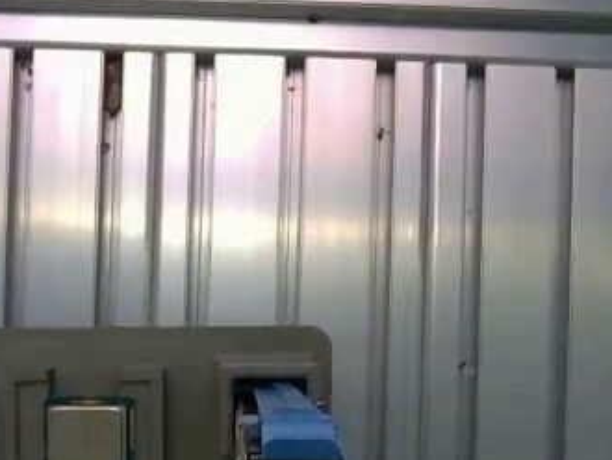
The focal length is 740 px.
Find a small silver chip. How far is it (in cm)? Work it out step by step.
Position in the image: (84, 431)
Endpoints: (47, 442), (128, 442)
Size in pixels = 128 - 47 = 81 px
Actual size ≈ 3.3 cm
Distance = focal length · actual size / size in pixels = 740 · 3.3 / 81 = 30.1 cm
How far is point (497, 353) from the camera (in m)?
0.32
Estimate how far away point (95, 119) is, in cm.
32.2
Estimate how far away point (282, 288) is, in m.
0.32
